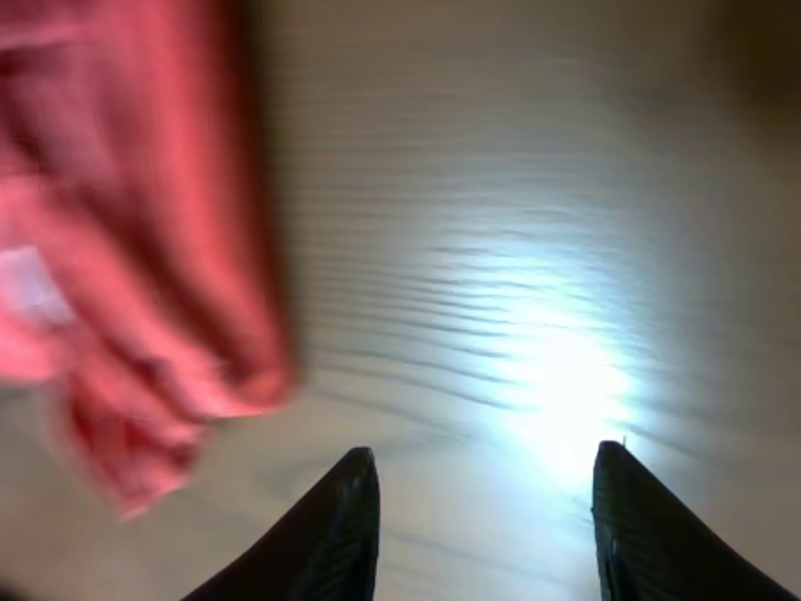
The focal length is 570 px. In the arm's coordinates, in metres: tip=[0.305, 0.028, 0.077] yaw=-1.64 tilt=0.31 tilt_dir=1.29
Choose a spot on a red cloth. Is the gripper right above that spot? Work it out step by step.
Red cloth: pixel (71, 46)
Going straight down, the gripper lands at: (572, 295)
Error right in the image ≈ -0.150 m
Error up in the image ≈ 0.072 m
Image right, in the arm's axes = (cos(yaw), sin(yaw)) = (cos(-1.64), sin(-1.64)) = (-0.069, -0.998)
Image up, in the arm's axes = (-sin(yaw), cos(yaw)) = (0.998, -0.069)
Move = error right × image right + error up × image up = -0.150 × (-0.069, -0.998) + 0.072 × (0.998, -0.069) = (0.082, 0.145) m
New position = tip + move = (0.305, 0.028) + (0.082, 0.145) = (0.387, 0.173) m
Distance to move = √(0.082² + 0.145²) = 0.167 m
Lined up (within 0.02 m)? 0.167 ≥ 0.02, so no
